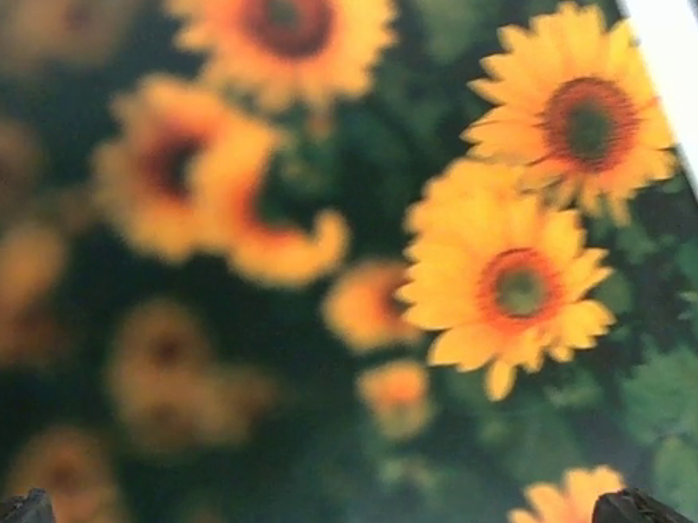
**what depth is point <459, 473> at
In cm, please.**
17.3 cm.

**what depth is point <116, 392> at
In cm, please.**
14.9 cm.

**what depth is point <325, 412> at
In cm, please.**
16.4 cm.

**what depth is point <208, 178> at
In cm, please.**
16.5 cm.

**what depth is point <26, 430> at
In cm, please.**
14.1 cm.

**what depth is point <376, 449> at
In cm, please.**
16.7 cm.

